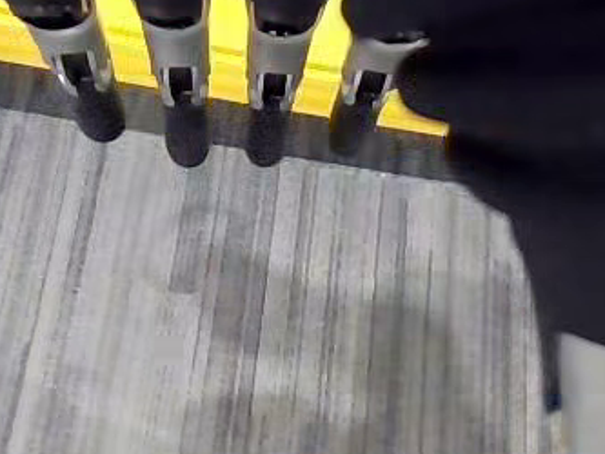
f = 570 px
| distance camera to the surface at (311, 442) | 586 mm |
| the surface at (269, 351) camera depth | 605 mm |
| the surface at (538, 71) camera range | 94 mm |
